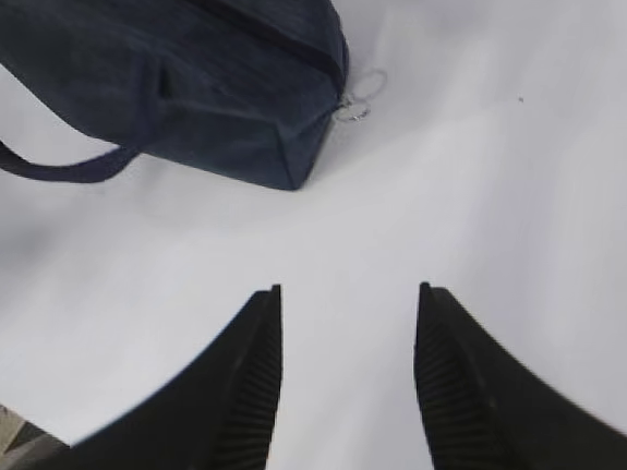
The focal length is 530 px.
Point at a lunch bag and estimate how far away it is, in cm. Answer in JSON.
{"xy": [195, 58], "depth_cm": 26.7}
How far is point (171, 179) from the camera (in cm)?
44.0
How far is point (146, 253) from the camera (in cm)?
42.8
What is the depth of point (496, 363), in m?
0.086
